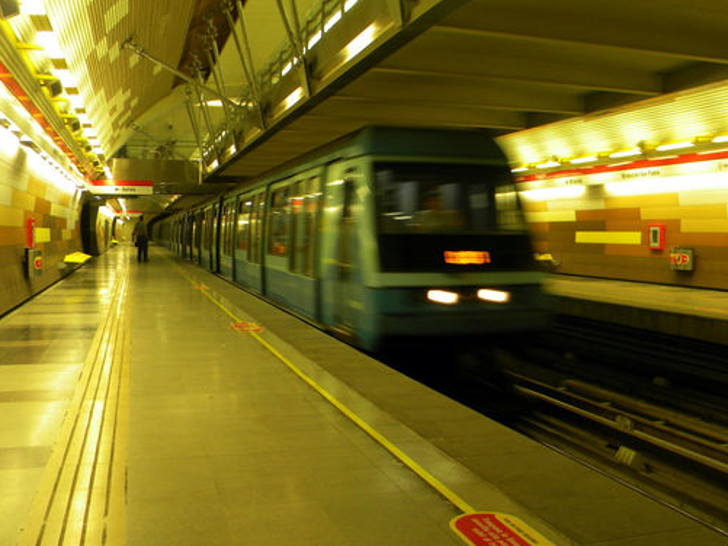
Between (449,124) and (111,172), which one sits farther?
(111,172)

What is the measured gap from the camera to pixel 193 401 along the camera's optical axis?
577 centimetres

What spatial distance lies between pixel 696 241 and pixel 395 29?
9.96 metres

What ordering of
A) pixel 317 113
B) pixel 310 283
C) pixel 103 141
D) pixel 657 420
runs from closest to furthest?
pixel 657 420 → pixel 310 283 → pixel 317 113 → pixel 103 141

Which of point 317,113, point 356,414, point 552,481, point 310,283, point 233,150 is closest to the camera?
point 552,481

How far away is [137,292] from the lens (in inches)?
592

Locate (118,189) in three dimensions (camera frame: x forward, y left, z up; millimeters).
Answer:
(28503, 10124, 3457)

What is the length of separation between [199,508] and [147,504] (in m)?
0.29

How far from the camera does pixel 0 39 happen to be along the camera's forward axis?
8.54m

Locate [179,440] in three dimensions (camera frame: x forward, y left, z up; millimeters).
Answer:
(4698, 1254, -1143)

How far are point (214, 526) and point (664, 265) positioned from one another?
1419 centimetres

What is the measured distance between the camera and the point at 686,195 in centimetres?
1416

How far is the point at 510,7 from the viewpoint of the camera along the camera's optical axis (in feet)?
21.5

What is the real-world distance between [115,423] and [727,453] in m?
4.97

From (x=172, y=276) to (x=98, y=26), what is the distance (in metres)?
8.74

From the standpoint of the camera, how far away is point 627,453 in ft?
19.2

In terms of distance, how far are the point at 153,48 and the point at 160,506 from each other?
15978mm

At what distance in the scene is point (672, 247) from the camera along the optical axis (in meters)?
14.8

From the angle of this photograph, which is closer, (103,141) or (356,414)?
(356,414)

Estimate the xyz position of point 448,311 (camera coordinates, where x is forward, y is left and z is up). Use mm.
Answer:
(7240, -905, -412)

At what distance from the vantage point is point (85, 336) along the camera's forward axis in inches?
366

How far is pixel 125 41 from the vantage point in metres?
15.2

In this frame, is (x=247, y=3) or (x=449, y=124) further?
(x=247, y=3)
